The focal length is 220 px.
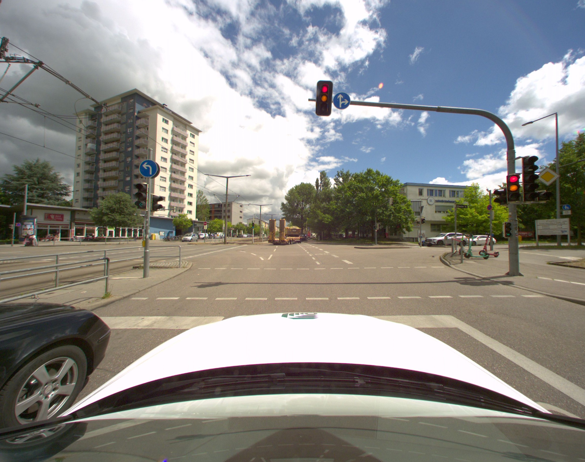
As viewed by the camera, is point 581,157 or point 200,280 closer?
point 200,280

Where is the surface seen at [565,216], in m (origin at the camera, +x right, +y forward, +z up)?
(20.61, 16.76, 0.99)

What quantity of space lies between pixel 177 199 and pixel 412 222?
206 feet

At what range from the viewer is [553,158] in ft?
57.6

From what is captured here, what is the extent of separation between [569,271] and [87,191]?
98138mm

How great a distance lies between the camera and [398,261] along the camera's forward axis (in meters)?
10.7

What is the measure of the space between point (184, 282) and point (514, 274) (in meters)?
10.2

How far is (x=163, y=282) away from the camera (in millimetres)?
6632

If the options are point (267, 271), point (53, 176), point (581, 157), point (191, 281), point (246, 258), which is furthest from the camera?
point (53, 176)

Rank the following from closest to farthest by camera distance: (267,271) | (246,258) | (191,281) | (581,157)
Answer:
(191,281) → (267,271) → (246,258) → (581,157)

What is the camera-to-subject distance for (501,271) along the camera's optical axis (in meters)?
7.35

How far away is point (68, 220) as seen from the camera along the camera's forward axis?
137 feet

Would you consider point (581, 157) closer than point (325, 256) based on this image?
No

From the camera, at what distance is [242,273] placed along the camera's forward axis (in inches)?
324

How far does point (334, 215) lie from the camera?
137 ft

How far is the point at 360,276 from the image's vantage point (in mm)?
7463

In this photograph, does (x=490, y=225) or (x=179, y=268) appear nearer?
(x=179, y=268)

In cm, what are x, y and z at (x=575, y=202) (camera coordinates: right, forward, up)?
(2106, 1652, 202)

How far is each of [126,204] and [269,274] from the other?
4610 centimetres

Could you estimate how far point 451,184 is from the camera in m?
40.6

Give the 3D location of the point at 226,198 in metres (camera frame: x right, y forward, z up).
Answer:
(-9.94, 31.11, 4.32)

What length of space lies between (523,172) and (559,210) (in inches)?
629

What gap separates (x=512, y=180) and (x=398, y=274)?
4409mm
